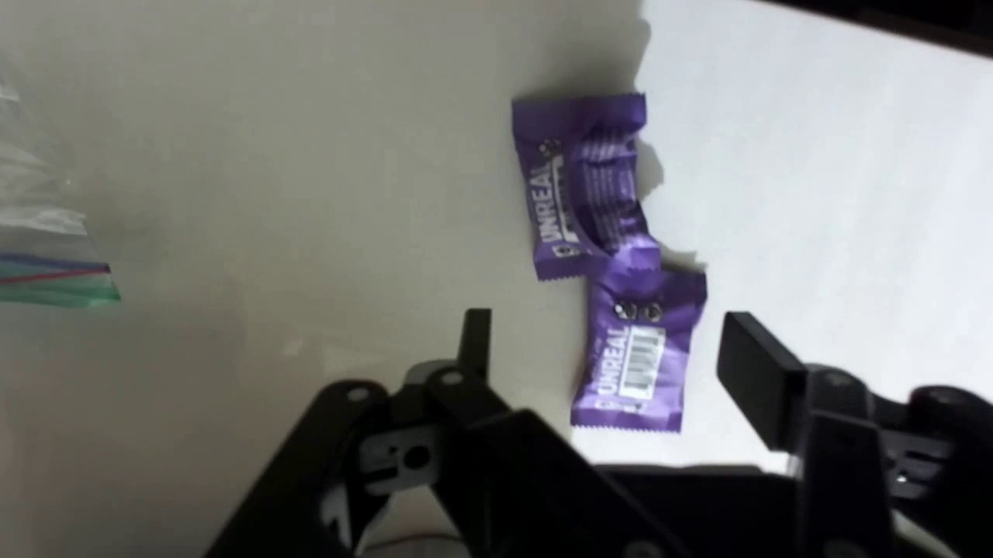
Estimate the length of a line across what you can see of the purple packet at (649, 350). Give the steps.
True size ≈ 4.0 cm
Edge pixels: (588, 342), (688, 356)
Apparent size = √((688 - 588)² + (356 - 342)²) = 101 px
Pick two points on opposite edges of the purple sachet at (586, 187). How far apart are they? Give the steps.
True size ≈ 6.4 cm
Edge pixels: (577, 99), (595, 272)
Apparent size = √((595 - 577)² + (272 - 99)²) = 174 px
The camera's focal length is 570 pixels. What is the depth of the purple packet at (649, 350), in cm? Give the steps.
Depth = focal length · true size / apparent size = 570 · 4.0 / 101 = 22.6 cm
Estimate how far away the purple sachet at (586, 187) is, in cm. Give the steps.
Depth = focal length · true size / apparent size = 570 · 6.4 / 174 = 21.0 cm
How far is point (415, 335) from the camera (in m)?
0.239
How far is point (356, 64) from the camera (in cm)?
20.2
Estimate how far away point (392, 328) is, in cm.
23.8
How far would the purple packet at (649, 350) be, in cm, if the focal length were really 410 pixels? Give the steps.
Depth = focal length · true size / apparent size = 410 · 4.0 / 101 = 16.2 cm
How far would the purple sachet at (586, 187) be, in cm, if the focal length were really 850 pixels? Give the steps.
Depth = focal length · true size / apparent size = 850 · 6.4 / 174 = 31.3 cm
